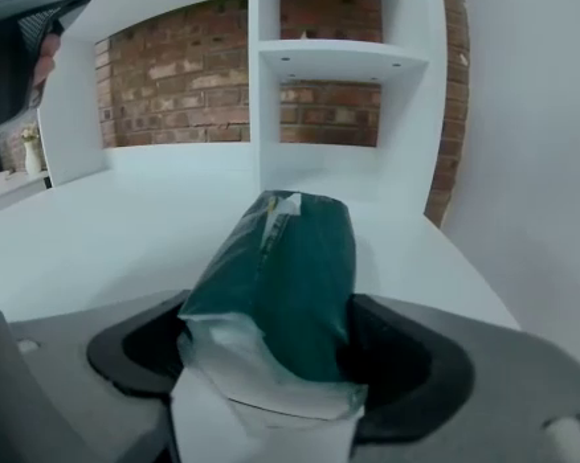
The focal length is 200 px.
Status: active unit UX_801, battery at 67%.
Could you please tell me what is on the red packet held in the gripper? The packet held in the gripper is actually dark green and whitish, not red.
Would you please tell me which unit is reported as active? The active unit is reported as UX_801.
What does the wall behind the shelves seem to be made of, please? Reddish-brown bricks
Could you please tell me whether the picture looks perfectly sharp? No, the picture looks somewhat soft and blurry, especially close to the camera.
Estimate how far from the lens the brick wall at column 180, row 93 is. Give it in centimetres. Roughly is fine. 51
i need the depth for the point at column 225, row 56
Give it in centimetres. Roughly is fine. 44
